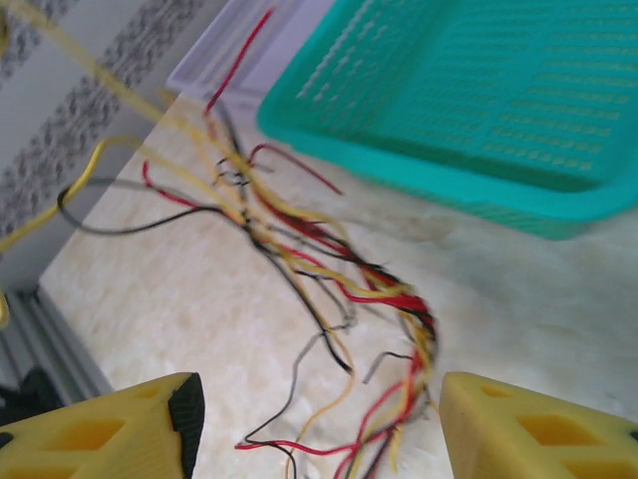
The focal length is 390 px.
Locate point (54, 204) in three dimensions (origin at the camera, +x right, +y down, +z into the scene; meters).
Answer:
(-0.427, -0.064, 0.626)

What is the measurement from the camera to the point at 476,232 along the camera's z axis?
0.961ft

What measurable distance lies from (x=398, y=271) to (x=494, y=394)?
0.761ft

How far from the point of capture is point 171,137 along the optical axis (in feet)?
1.934

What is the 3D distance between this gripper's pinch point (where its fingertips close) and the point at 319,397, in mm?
213

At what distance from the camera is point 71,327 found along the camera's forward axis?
0.487 meters

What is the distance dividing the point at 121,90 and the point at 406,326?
61.6 centimetres

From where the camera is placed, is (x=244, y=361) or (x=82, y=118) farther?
(x=82, y=118)

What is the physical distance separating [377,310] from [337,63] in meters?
0.212

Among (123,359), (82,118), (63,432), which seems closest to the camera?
(63,432)

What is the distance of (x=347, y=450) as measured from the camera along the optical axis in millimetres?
265

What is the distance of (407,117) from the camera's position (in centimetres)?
37.3

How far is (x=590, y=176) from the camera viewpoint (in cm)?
26.4

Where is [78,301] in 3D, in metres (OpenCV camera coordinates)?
(-0.314, 0.076, 0.506)

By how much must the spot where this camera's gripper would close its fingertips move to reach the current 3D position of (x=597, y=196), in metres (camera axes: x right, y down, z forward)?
(0.115, -0.055, 0.068)

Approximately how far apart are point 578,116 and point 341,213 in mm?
200

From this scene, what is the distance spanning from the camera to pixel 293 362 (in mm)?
315

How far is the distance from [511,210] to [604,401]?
4.96 inches

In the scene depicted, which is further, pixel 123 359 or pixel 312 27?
pixel 312 27

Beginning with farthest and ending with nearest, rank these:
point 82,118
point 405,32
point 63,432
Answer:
point 82,118
point 405,32
point 63,432

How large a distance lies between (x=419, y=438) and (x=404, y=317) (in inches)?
3.17

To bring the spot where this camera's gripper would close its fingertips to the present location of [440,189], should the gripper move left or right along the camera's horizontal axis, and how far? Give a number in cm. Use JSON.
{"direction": "right", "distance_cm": 6.2}

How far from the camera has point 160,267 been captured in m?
0.454

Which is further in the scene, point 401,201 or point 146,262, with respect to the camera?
point 146,262

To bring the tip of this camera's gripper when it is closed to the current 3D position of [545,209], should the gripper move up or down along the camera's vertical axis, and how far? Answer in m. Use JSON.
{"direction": "up", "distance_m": 0.051}

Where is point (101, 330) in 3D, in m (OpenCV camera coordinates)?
(-0.254, 0.101, 0.453)

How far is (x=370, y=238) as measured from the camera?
13.20 inches
